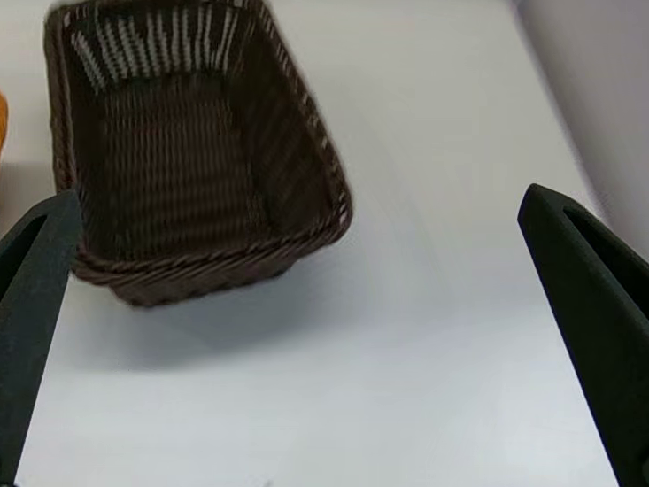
deeper object, the point at (205,171) vs the point at (349,457):
The point at (205,171)
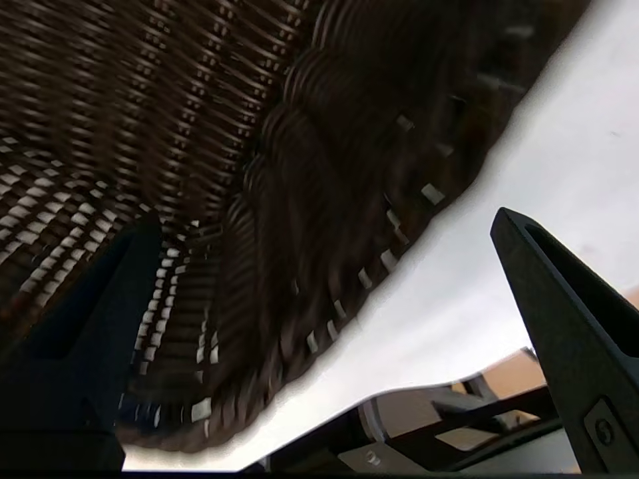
deeper object, the point at (630,443) vs the point at (466,328):
The point at (466,328)
